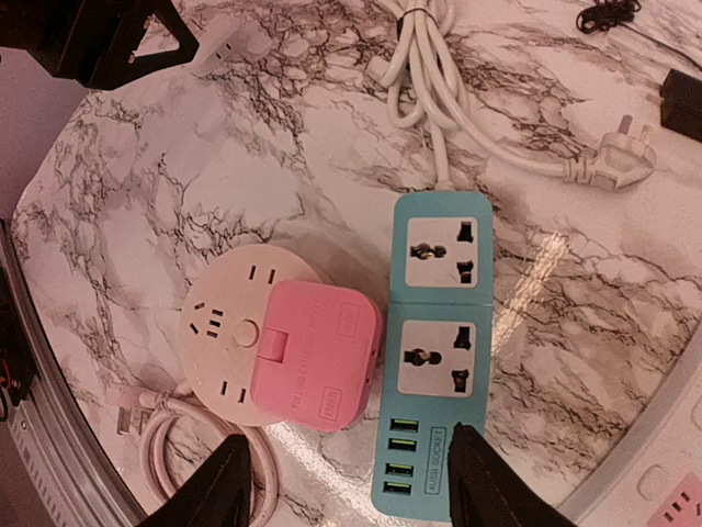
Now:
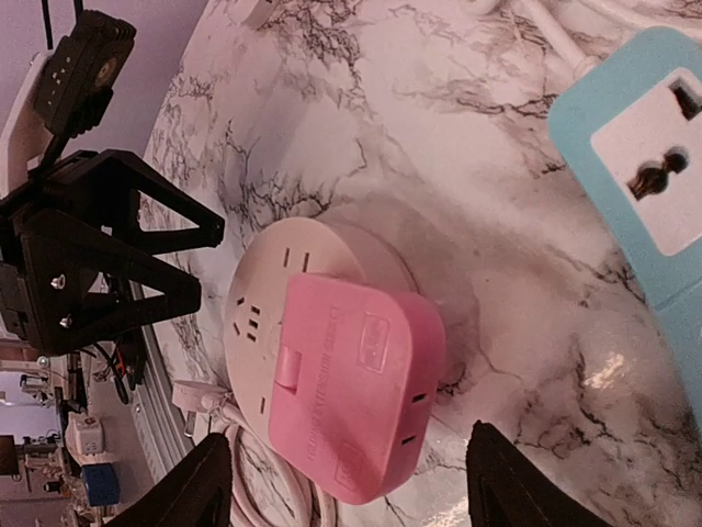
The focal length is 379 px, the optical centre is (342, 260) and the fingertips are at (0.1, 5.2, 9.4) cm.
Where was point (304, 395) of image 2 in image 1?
[290, 361]
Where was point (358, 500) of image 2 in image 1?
[338, 426]
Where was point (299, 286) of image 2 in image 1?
[284, 287]
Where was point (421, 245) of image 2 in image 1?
[347, 271]
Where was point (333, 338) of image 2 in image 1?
[316, 320]
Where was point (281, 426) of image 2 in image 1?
[267, 388]
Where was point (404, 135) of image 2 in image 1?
[336, 197]
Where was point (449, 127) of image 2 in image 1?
[370, 197]
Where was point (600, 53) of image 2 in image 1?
[472, 165]
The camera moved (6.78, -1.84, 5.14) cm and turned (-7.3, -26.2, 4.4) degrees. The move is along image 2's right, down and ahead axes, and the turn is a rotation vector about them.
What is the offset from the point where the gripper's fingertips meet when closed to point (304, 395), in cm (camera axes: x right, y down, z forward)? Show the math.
Match in image 1: (290, 361)
Lens distortion: small
Corrected for the turn = (290, 361) rotated by (7.3, 26.2, -4.4) degrees = (474, 310)
Parallax in x = 474 - 304 = 170 px
Pixels from centre = 474 - 342 = 132 px
Depth = (focal length × move right - pixels from centre × move ahead) / parallax = (379 × 6.78 - 132 × 5.14) / 170 = (2569.62 - 678.48) / 170 = 1891.14 / 170 = 11.1 cm
Right of the camera = (x - centre x) × depth / focal length = (304 - 342) × 11.1 / 379 = -1.1 cm
Down from the camera = (y - centre y) × depth / focal length = (395 - 260) × 11.1 / 379 = 4.0 cm
Offset = (right, down, depth) - fingertips = (-1.1, 4.0, 11.1) - (0.1, 5.2, 9.4) = (-1.2, -1.2, 1.7) cm
If I closed now, would that point be between the fingertips? no
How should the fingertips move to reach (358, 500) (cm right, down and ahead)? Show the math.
Match in image 1: (338, 426)
Lens distortion: significant, but it mostly cancels in the depth
Corrected for the turn = (338, 426) rotated by (7.3, 26.2, -4.4) degrees = (532, 378)
Parallax in x = 532 - 358 = 174 px
Pixels from centre = 532 - 342 = 190 px
Depth = (focal length × move right - pixels from centre × move ahead) / parallax = (379 × 6.78 - 190 × 5.14) / 174 = (2569.62 - 976.6) / 174 = 1593.02 / 174 = 9.2 cm
Right of the camera ≈ 0.4 cm
Down from the camera ≈ 6.7 cm
Offset = (right, down, depth) - fingertips = (0.4, 6.7, 9.2) - (0.1, 5.2, 9.4) = (0.3, 1.5, -0.2) cm
If I closed now, would that point be between the fingertips? maybe
